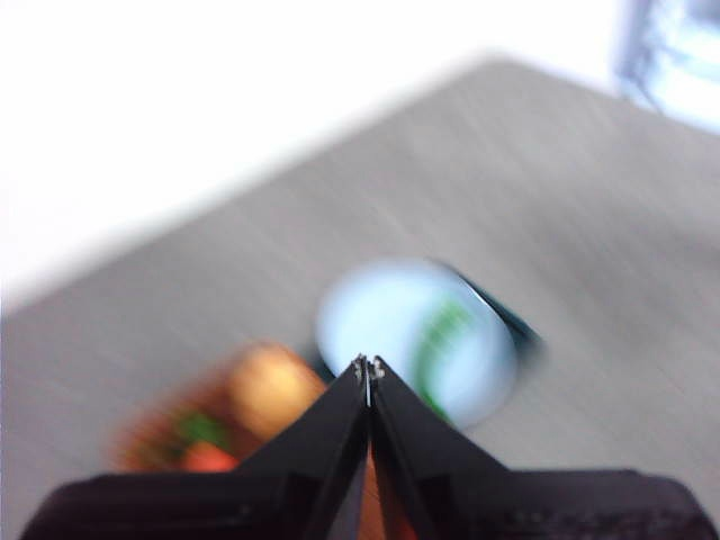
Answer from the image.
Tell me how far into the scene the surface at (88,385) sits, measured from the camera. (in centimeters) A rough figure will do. 60 cm from the camera.
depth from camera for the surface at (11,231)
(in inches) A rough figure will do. Somewhere near 25 in.
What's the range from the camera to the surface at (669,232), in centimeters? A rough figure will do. Maybe 71 cm.
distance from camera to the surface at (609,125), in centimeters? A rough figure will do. The depth is 90 cm.
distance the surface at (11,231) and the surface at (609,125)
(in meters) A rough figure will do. Roughly 0.93 m in a straight line.
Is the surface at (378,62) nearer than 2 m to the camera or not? yes
